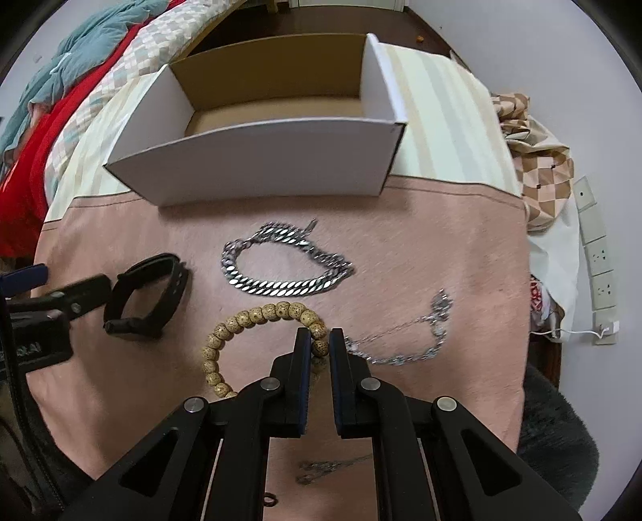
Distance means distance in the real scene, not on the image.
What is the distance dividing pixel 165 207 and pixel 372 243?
16.2 centimetres

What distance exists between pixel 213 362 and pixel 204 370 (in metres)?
0.01

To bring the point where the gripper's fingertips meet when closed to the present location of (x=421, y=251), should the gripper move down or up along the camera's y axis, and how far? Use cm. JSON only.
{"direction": "up", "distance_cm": 5.0}

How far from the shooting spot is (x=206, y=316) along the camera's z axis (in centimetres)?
14.8

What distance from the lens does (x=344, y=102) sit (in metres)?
0.18

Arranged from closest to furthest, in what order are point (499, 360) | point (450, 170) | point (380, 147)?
point (380, 147) < point (499, 360) < point (450, 170)

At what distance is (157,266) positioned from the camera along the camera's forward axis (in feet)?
0.49

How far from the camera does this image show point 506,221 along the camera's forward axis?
6.11 inches

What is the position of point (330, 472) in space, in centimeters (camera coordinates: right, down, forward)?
(0.7, 13.0, 12.2)

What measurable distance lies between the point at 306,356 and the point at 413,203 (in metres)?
0.13

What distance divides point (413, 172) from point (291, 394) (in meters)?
0.17

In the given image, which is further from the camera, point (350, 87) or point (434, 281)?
point (350, 87)

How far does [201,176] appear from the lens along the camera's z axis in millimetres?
135

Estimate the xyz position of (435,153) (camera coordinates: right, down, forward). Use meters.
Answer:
(0.095, -0.097, 0.169)

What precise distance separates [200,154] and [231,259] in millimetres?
71

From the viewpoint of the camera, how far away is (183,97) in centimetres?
16.5

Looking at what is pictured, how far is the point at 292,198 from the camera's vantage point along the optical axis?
0.16 meters

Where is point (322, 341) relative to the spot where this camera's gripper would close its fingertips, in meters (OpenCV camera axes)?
(0.000, 0.000, -0.003)

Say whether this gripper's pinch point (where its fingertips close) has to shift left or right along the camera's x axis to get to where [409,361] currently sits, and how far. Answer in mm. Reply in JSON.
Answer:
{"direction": "right", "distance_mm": 54}

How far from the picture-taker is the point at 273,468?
4.85 inches

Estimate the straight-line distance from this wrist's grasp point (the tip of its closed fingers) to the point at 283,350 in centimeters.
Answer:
2.8

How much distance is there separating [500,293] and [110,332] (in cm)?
27.8

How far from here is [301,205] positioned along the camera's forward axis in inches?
6.39

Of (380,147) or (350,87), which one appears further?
(350,87)

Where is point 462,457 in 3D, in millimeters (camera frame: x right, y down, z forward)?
(35, 45, 39)

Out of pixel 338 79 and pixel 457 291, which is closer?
pixel 457 291

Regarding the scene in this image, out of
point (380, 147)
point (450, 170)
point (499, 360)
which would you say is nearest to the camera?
point (380, 147)
